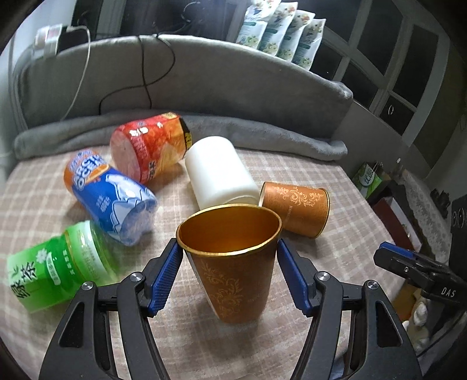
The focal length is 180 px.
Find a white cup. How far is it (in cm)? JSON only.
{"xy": [221, 180], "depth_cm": 18.4}
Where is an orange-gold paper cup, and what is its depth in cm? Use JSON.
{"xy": [302, 207], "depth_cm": 20.1}
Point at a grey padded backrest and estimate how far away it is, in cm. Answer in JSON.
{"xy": [221, 78], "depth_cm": 28.1}
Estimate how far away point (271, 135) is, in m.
0.352
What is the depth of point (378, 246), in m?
0.261
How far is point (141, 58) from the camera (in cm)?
20.9
